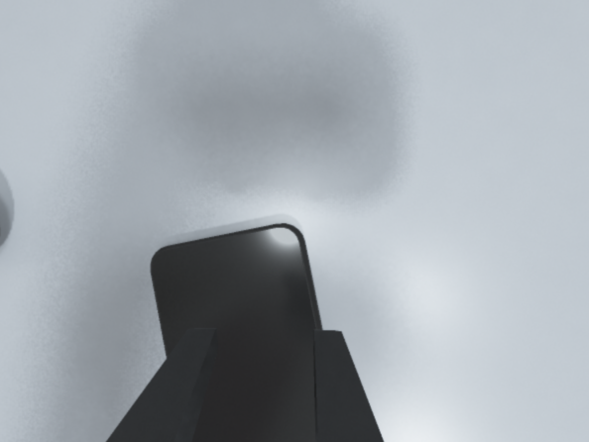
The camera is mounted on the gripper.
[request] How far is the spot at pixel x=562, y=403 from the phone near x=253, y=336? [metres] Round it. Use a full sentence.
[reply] The straight-line distance between the spot at pixel x=562, y=403 and the phone near x=253, y=336 is 0.13 metres.
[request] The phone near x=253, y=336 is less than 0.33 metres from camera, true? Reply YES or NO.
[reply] YES
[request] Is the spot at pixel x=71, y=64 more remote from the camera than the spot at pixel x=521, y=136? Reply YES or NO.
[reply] YES
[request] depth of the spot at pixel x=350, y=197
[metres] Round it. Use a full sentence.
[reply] From the lens, the spot at pixel x=350, y=197 is about 0.17 metres away.
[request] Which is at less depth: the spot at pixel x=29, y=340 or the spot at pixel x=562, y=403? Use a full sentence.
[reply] Comparing the spot at pixel x=29, y=340 and the spot at pixel x=562, y=403, the smaller distance from the camera belongs to the spot at pixel x=562, y=403.
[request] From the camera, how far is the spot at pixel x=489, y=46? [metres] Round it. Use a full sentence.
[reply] From where the picture was taken, the spot at pixel x=489, y=46 is about 0.17 metres away.
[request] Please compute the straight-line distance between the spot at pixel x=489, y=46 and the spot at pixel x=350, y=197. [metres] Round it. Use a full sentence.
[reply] The vector from the spot at pixel x=489, y=46 to the spot at pixel x=350, y=197 has a length of 0.09 metres.
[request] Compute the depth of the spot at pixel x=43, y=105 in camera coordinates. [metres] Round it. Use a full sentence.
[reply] The spot at pixel x=43, y=105 sits 0.20 metres from the camera.
